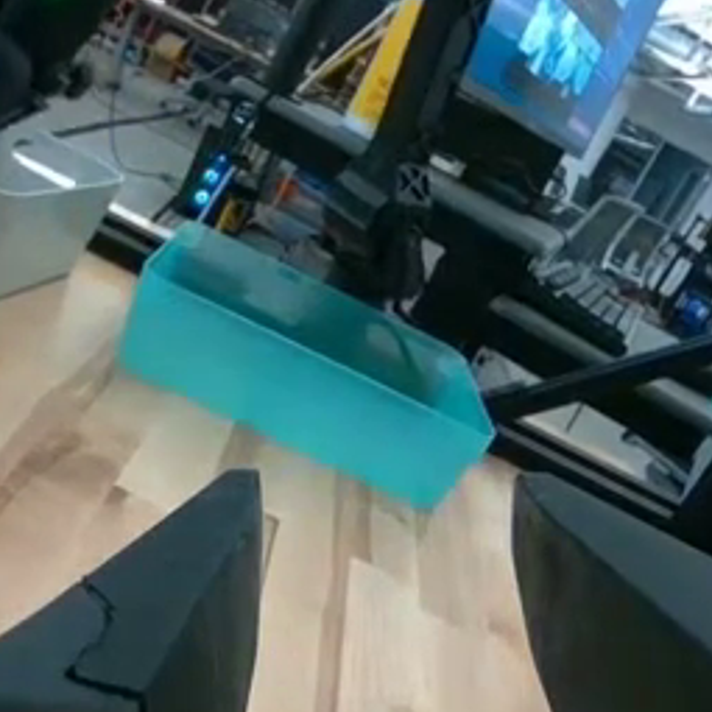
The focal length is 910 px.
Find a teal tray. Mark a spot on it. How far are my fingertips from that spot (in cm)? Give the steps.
Where the fingertips would meet: at (391, 507), depth ~ 11.0 cm
Teal tray: at (252, 339), depth ~ 56.6 cm
Forward = object depth - fingertip depth = 56.6 - 11.0 = 45.6 cm
Right of the fingertips ~ -4.4 cm
Down from the fingertips ~ -2.5 cm
Distance = sqrt(forward**2 + right**2 + down**2) = sqrt(45.6**2 + (-4.4)**2 + (-2.5)**2) = 45.9 cm
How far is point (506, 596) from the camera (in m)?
0.510
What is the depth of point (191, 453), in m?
0.498
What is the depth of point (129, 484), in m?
0.433
